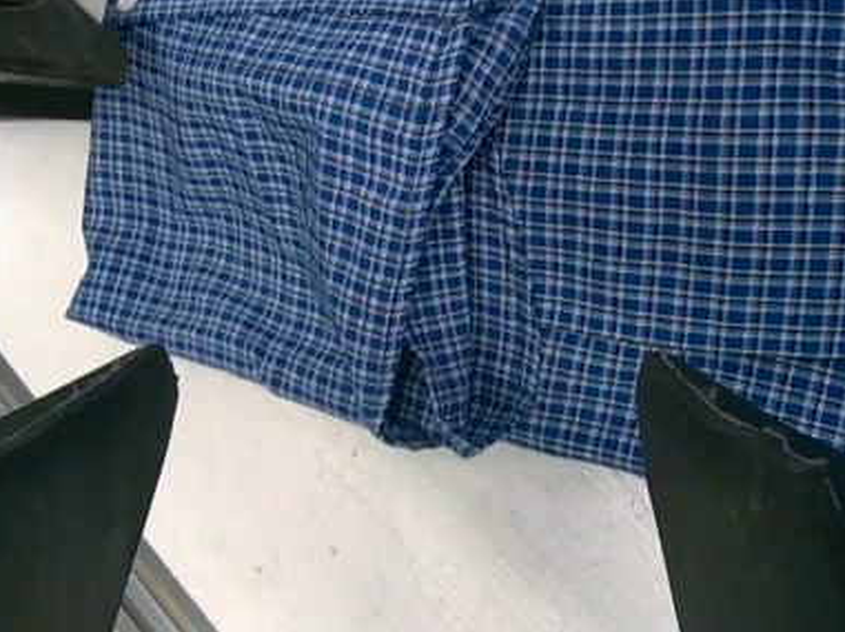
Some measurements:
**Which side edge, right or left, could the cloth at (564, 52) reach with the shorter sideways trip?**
right

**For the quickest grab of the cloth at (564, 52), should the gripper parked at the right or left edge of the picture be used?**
right

